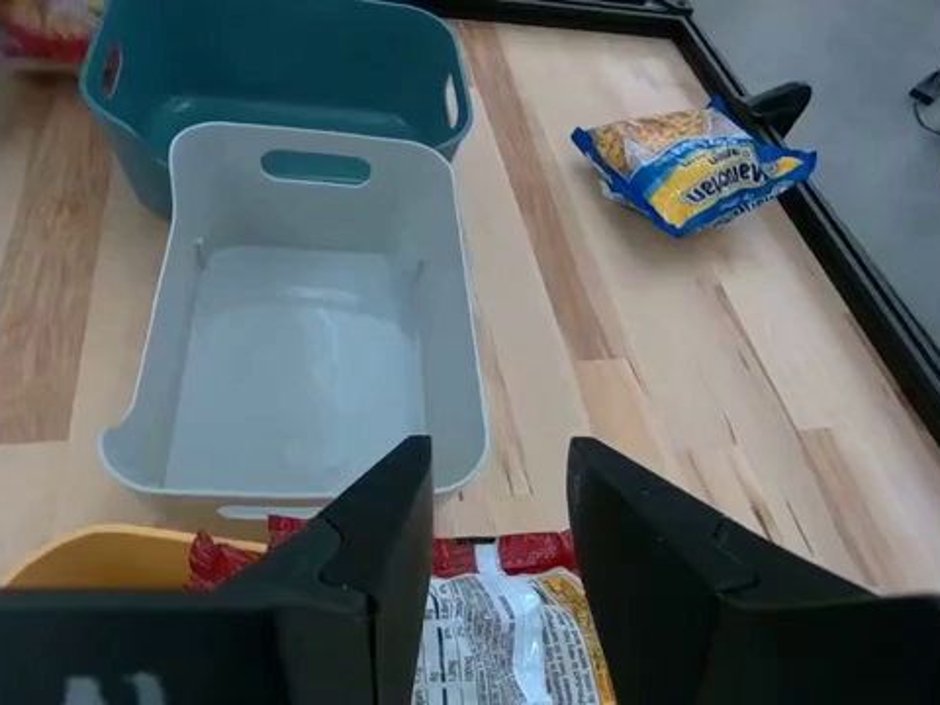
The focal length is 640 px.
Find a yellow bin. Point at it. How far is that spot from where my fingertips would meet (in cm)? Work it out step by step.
Where the fingertips would meet: at (505, 463), depth ≈ 10.9 cm
Yellow bin: at (116, 555), depth ≈ 20.3 cm
Ahead = object depth − fingertip depth = 20.3 − 10.9 = 9.4 cm
Right of the fingertips ≈ -11.6 cm
Down from the fingertips ≈ 4.6 cm
Straight-line distance = √(ahead² + right² + down²) = √(9.4² + (-11.6)² + 4.6²) = 15.6 cm
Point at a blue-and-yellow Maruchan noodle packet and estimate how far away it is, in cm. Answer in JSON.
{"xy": [688, 169], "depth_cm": 42.5}
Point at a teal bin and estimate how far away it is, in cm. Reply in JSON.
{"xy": [322, 65], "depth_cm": 41.7}
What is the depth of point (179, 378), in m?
0.313
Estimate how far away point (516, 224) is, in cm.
43.6
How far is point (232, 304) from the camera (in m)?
0.348
